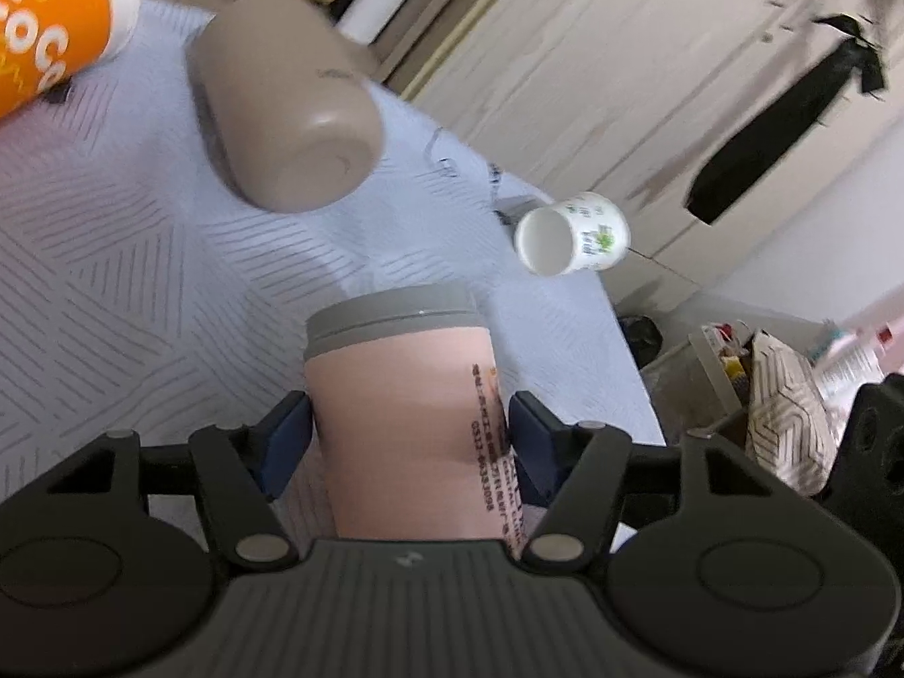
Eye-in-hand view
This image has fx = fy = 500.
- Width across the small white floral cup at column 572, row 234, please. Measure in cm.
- Approximately 5.4 cm.
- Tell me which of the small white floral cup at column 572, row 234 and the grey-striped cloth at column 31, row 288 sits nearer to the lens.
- the grey-striped cloth
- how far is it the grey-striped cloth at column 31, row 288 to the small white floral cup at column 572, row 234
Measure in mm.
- Somewhere around 332 mm.
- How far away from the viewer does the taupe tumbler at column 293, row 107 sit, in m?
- Around 0.196 m.
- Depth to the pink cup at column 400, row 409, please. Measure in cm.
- Depth: 12.6 cm.
